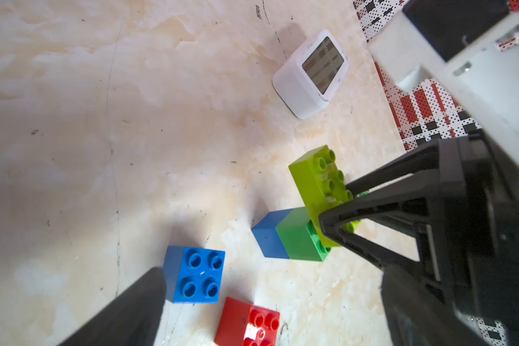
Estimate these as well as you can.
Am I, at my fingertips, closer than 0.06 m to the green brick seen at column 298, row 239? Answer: no
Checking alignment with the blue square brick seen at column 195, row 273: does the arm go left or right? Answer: To grasp the blue square brick seen at column 195, row 273, the jaws have to slide left.
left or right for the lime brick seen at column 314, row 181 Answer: Relative to the end effector, the lime brick seen at column 314, row 181 falls on the right.
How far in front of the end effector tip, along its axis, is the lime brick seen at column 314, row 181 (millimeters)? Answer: The approach-axis offset between the TCP and the lime brick seen at column 314, row 181 is 71 mm.
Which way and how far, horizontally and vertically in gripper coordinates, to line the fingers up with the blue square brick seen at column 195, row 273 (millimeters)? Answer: In the tool frame, pointing the fingers straight at the blue square brick seen at column 195, row 273 calls for a shift of 52 mm to the left and 53 mm down.
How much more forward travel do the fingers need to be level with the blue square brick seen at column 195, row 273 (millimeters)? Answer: Projected onto the approach axis, the distance from the fingertips to the blue square brick seen at column 195, row 273 comes to 41 mm.
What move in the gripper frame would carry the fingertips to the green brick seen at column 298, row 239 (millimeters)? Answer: Using the gripper's own axes, the move from the fingertips to the green brick seen at column 298, row 239 is 22 mm to the right, 62 mm down and 78 mm forward.
